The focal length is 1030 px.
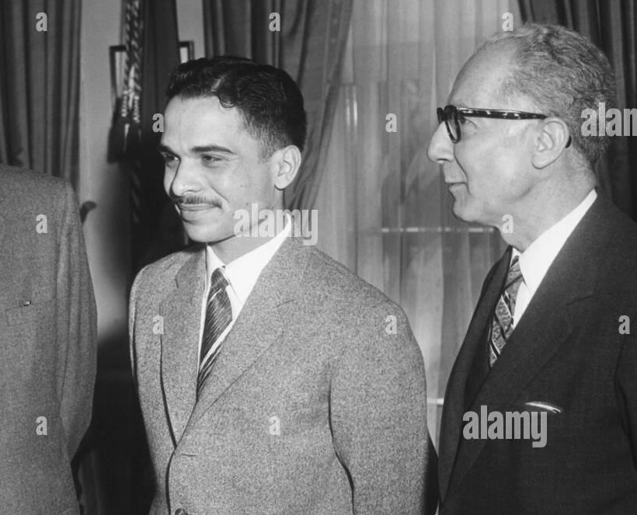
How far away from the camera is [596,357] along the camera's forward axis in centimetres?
193

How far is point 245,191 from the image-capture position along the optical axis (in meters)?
2.16

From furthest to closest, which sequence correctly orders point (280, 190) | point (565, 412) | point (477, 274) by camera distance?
point (477, 274) > point (280, 190) > point (565, 412)

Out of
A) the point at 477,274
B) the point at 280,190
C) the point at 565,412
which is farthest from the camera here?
the point at 477,274

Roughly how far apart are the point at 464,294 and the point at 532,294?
2.03m

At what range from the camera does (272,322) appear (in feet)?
6.87

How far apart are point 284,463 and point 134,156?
2.71m

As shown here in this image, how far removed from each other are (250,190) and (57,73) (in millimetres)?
2558

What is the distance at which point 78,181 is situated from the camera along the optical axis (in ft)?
14.9

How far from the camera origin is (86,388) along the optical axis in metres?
2.67

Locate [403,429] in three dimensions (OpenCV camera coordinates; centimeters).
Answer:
(17, 35, 209)

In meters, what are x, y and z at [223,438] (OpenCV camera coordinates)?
(-0.19, 0.36, 2.04)

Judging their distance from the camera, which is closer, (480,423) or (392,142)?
(480,423)

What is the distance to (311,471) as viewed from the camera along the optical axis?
80.8 inches

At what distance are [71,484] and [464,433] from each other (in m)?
0.96

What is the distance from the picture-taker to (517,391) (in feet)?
6.49

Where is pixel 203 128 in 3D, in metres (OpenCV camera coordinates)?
(-0.24, -0.27, 2.16)

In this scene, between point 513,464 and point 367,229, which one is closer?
point 513,464

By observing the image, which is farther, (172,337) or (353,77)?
(353,77)

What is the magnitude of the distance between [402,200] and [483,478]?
2.27 m

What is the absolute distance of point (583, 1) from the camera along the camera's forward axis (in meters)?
3.73

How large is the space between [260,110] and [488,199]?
51cm

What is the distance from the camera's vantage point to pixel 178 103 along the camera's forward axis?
2.18 m
